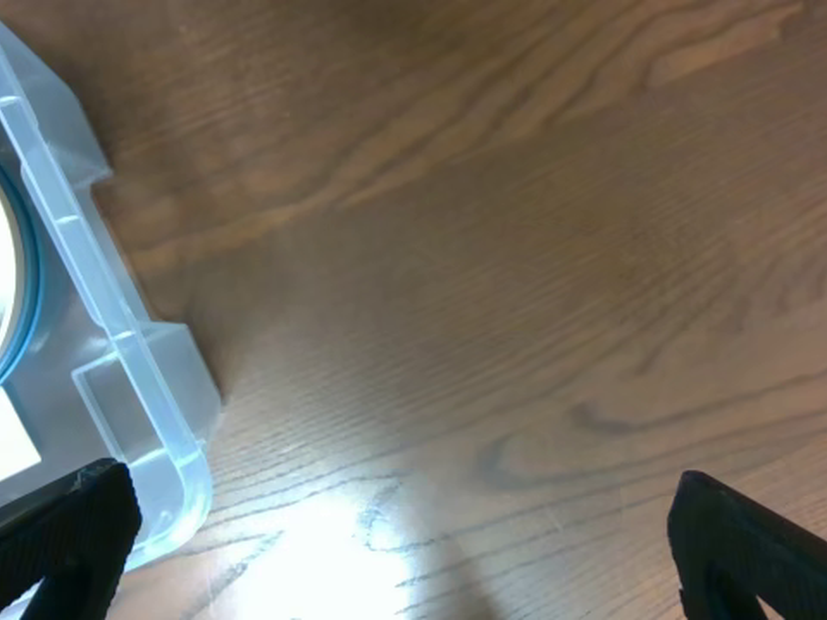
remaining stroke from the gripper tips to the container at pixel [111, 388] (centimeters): 21.9
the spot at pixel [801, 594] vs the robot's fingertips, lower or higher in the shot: lower
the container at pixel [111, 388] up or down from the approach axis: down
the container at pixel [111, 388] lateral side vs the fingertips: left
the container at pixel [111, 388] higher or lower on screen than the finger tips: higher
